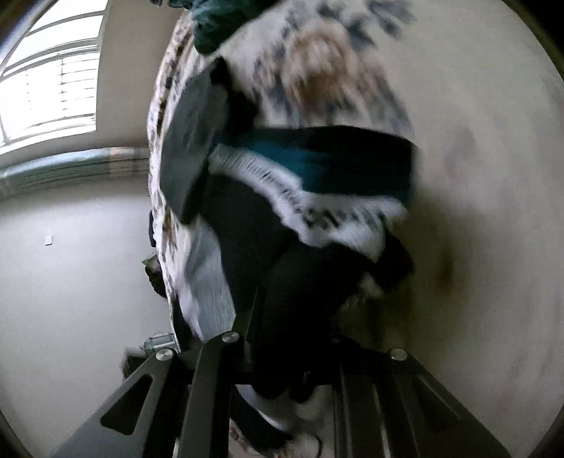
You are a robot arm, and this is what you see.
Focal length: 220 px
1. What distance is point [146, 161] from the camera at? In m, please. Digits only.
1.617
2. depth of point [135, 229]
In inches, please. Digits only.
68.0
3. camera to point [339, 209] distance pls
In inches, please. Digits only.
3.8
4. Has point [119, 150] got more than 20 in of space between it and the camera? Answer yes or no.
yes
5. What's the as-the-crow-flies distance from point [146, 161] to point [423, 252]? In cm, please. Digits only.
214.9
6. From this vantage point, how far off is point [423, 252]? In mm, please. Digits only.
127
